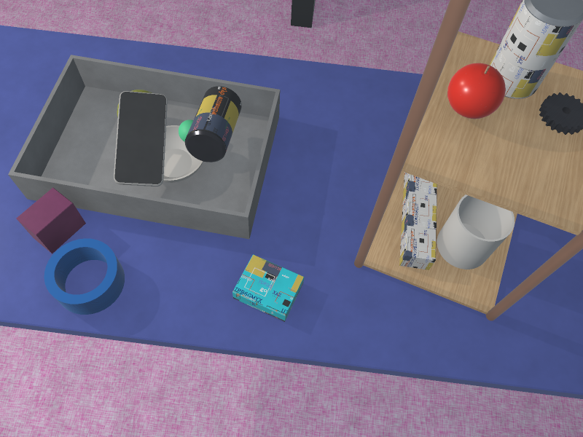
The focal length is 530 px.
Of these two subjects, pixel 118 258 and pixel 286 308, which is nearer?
pixel 286 308

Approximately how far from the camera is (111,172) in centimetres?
91.2

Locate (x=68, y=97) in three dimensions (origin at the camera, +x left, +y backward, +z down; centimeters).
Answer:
(40.0, -94.5, -21.7)

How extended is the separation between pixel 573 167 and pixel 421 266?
287 millimetres

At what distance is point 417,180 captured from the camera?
878 millimetres

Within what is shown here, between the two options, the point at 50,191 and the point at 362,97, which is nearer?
the point at 50,191

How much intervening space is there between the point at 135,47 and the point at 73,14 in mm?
1358

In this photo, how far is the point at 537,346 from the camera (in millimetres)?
801

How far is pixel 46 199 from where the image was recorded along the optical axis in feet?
2.653

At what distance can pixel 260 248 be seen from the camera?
859 millimetres

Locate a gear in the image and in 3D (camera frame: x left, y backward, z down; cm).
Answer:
[562, 113], at (-32.9, -63.9, -12.7)

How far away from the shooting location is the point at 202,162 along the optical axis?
0.887 m

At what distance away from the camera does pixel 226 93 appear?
0.870 metres

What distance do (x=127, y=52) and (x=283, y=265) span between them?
55.1cm

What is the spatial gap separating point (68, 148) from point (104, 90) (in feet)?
0.465

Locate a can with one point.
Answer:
(213,124)

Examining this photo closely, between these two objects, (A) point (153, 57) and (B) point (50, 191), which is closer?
(B) point (50, 191)

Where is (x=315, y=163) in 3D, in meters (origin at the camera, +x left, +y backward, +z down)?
(-0.044, -0.943, -0.098)

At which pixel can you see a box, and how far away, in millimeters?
(268, 288), 797 millimeters

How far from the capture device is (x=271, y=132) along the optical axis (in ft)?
2.975
